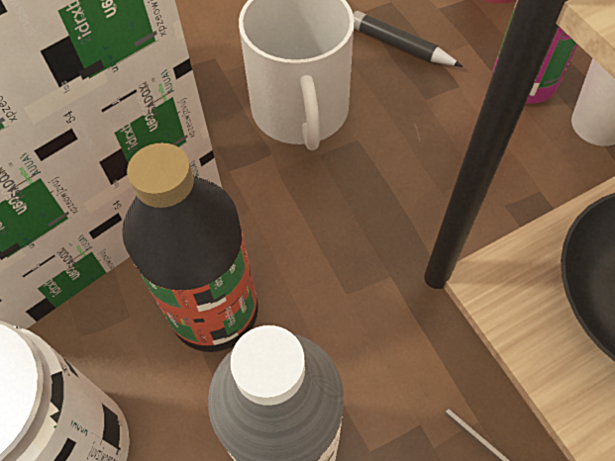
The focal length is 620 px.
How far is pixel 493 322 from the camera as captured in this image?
448 millimetres

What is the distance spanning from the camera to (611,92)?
0.479 m

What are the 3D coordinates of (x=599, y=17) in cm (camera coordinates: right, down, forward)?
(11.1, -8.1, 23.4)

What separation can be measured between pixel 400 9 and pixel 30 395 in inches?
19.65

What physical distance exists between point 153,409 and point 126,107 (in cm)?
20.5

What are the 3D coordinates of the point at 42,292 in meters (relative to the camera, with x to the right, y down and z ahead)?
(-0.188, 0.044, 0.446)

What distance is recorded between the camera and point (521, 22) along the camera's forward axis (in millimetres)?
251

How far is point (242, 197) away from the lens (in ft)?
1.697

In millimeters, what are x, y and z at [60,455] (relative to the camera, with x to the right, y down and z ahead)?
(-125, 114, 319)

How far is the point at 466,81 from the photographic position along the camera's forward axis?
0.576 metres

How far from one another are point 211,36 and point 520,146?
31.1 cm

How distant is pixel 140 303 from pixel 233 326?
0.292 ft

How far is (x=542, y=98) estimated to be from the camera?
21.66 inches

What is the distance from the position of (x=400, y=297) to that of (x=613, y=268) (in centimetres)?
16.2

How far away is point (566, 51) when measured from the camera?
503mm

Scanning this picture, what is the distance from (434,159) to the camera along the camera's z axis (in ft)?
1.748

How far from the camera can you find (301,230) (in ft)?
1.642
